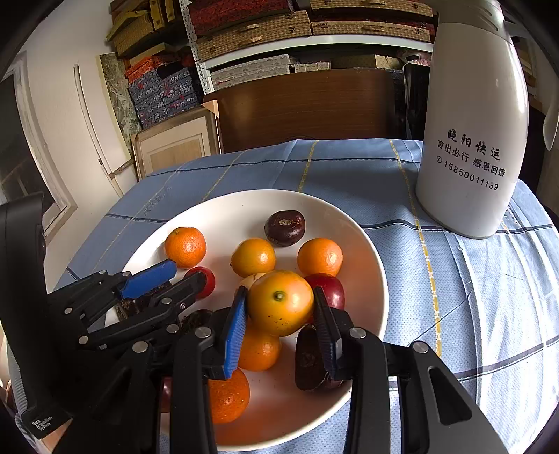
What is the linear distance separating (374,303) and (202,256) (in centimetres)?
16.7

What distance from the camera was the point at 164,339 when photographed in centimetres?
7.7

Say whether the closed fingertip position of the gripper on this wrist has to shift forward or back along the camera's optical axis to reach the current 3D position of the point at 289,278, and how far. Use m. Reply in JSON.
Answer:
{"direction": "back", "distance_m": 0.024}

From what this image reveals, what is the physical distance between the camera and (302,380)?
0.108 m

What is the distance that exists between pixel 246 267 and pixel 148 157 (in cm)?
128.3

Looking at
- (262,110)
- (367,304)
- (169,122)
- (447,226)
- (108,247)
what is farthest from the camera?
(169,122)

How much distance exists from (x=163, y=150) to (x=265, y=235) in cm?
113.5

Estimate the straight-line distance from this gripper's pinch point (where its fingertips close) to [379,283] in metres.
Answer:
0.069

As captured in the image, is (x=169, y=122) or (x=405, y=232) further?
(x=169, y=122)

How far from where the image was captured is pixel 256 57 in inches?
29.19

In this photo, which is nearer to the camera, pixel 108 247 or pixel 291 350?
pixel 291 350

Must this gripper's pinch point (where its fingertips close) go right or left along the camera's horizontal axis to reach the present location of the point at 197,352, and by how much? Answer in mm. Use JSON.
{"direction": "left", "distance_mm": 30}

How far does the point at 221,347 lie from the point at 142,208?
16.05 inches

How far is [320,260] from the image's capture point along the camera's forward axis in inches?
6.28

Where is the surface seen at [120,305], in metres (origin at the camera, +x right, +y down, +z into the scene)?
(-0.143, 0.060, 0.145)

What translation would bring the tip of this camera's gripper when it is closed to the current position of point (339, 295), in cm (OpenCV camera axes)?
(3.7, 0.1, 0.4)

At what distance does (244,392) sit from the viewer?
101 millimetres

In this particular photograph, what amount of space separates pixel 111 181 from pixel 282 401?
1439 millimetres

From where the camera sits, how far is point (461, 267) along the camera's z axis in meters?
0.159

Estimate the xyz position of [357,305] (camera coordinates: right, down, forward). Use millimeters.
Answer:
(55, 48, 142)

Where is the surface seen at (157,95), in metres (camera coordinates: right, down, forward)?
(-0.755, -0.864, 0.930)

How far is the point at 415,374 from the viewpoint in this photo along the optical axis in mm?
51

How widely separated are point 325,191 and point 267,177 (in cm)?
10.6

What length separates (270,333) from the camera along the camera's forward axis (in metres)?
0.103

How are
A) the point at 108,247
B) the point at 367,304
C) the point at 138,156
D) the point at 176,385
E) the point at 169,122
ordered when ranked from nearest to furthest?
the point at 176,385 < the point at 367,304 < the point at 108,247 < the point at 169,122 < the point at 138,156

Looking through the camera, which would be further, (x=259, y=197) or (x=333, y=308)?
(x=259, y=197)

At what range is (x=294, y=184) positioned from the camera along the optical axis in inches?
12.35
